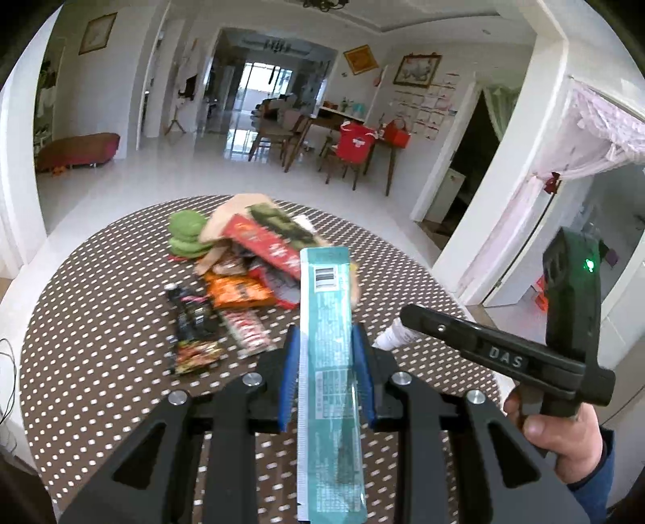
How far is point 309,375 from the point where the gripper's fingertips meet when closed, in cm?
3.1

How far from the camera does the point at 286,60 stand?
3779 millimetres

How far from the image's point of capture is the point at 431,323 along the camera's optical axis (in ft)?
0.528

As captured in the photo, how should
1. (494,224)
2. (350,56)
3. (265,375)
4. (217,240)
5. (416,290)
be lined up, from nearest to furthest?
(265,375) < (217,240) < (416,290) < (494,224) < (350,56)

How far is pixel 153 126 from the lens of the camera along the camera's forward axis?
9.476 ft

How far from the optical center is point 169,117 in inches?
125.68

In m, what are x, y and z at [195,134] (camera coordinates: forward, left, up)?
(3.509, 2.302, 2.399)

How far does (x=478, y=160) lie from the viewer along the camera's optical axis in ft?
8.208

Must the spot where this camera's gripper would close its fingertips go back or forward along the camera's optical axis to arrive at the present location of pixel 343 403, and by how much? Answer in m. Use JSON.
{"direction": "back", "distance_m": 0.036}

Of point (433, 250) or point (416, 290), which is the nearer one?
point (416, 290)

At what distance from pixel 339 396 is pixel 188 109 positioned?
4.944m

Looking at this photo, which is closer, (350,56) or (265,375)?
(265,375)

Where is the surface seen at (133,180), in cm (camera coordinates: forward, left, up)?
(178.9, 189.0, 88.2)

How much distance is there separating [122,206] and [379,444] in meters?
2.200

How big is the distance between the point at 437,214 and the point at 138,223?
3.524 m

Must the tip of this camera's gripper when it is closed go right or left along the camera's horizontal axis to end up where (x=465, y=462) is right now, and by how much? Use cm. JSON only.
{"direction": "right", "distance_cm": 3.9}

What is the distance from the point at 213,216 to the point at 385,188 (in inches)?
143.82

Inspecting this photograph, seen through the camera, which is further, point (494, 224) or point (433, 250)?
point (433, 250)

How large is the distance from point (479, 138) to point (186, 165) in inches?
137.30

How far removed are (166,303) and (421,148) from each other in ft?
11.209

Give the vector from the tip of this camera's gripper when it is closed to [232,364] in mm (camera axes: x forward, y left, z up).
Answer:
(55, 77, -44)

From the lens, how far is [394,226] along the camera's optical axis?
2666 millimetres

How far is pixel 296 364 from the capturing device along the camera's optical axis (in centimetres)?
9.5

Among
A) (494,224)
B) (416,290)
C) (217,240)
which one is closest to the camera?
(217,240)

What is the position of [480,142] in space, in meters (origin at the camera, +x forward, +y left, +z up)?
(2.303, -1.882, 1.544)

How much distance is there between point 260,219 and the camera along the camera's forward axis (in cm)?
25.2

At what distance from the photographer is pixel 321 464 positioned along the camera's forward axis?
0.261 ft
